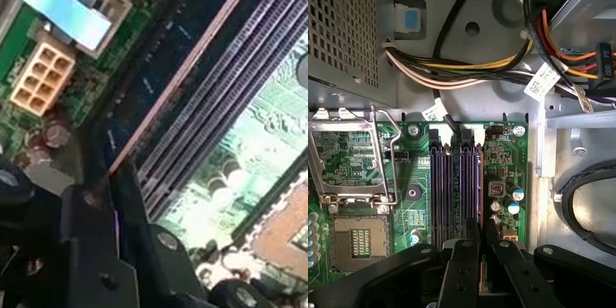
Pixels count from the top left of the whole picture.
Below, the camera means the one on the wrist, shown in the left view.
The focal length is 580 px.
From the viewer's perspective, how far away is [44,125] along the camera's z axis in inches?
6.20

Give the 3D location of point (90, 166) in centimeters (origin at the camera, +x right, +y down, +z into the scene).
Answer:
(-1.5, 0.3, 13.9)

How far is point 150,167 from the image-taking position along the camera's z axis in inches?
6.73

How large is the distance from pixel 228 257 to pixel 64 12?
101 millimetres

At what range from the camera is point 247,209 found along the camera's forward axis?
0.188 metres

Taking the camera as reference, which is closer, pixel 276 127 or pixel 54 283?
pixel 54 283

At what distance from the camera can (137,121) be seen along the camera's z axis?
5.63 inches

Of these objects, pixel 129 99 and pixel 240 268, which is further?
pixel 240 268

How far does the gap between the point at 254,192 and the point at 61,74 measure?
7.4 centimetres

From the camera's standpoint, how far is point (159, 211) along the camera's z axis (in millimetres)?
177

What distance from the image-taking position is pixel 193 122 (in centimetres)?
16.7

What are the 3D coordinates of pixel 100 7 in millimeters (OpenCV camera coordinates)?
(-14, -37, 146)

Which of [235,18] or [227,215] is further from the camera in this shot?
[227,215]

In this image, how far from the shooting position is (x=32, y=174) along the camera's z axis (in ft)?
0.410

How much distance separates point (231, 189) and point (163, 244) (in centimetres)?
6.6

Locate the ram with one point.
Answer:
(218,19)

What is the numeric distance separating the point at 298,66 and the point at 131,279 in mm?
97

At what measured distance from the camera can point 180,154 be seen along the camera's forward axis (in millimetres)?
171
